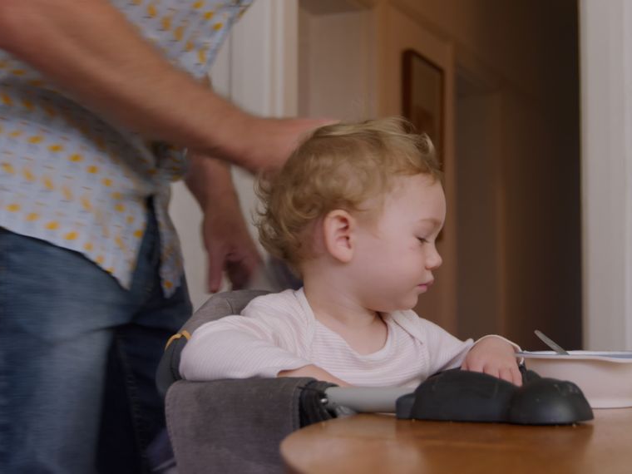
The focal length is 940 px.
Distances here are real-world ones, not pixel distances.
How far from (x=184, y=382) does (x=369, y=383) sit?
1.04ft

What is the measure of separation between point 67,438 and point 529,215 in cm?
509

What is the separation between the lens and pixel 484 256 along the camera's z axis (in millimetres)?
5360

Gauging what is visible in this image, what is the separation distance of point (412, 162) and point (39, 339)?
51cm

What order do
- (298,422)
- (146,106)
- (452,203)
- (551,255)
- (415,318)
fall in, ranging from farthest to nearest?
1. (551,255)
2. (452,203)
3. (415,318)
4. (146,106)
5. (298,422)

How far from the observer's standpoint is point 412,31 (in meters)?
4.36

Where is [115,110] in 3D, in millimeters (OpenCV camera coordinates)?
(-222, -140, 1053)

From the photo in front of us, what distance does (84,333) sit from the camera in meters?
1.09

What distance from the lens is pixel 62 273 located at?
42.4 inches

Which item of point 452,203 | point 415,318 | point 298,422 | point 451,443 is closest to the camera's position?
point 451,443

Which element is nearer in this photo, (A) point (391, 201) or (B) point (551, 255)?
(A) point (391, 201)

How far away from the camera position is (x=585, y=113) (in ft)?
7.99

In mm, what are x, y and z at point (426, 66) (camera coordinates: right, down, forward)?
(523, -807, 4431)

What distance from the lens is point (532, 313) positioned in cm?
586

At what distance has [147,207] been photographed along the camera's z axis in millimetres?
1232

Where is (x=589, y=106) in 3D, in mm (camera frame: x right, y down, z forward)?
(716, -341, 2424)

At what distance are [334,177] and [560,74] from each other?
5.51 metres

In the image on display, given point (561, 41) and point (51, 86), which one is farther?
point (561, 41)

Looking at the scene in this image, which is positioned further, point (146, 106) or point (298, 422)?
point (146, 106)

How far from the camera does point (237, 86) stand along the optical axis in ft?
8.38

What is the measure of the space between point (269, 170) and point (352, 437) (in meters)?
0.56

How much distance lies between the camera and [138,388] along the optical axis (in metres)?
1.31

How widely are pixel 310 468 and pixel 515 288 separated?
5143 millimetres
